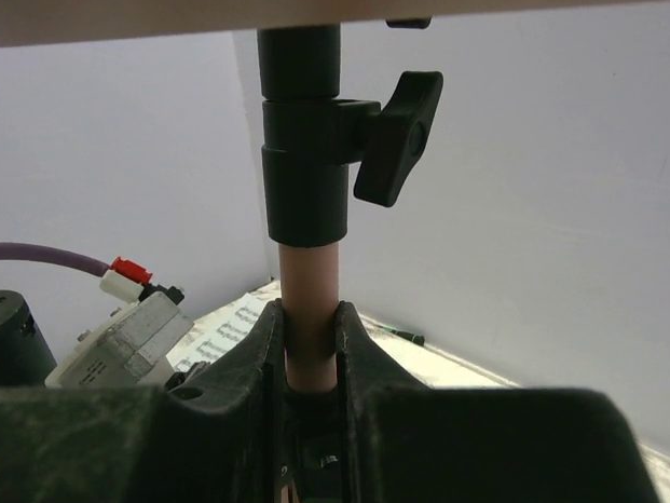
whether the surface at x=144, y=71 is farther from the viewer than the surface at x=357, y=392 Yes.
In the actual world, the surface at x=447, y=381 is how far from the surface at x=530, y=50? Approx. 43.6 cm.
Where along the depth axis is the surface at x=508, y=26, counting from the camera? Approx. 46.6 cm.
